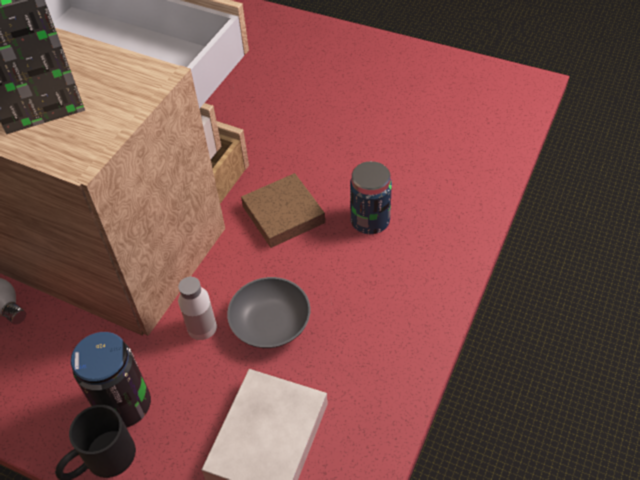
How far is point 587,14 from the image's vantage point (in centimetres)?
257.7

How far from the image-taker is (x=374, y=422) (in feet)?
3.51

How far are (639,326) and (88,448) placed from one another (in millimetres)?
1324

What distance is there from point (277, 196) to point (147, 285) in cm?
28.5

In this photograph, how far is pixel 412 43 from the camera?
1.57 metres

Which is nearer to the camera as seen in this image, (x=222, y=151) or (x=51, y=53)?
(x=51, y=53)

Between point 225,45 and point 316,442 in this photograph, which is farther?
point 225,45

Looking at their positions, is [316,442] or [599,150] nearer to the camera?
[316,442]

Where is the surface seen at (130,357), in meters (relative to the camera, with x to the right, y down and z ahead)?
(-0.244, 0.151, 1.008)

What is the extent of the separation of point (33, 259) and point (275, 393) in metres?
0.41

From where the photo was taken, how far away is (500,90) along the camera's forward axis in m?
1.47

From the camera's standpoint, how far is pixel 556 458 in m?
1.65

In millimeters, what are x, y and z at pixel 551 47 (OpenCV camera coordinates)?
(733, -610, 2481)

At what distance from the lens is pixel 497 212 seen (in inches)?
50.76

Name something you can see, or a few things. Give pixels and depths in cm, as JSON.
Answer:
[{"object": "bulb", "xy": [10, 304], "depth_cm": 116.7}]

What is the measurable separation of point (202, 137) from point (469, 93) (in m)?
0.58

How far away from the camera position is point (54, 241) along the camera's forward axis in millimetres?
1060

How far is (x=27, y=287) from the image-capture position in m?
1.23
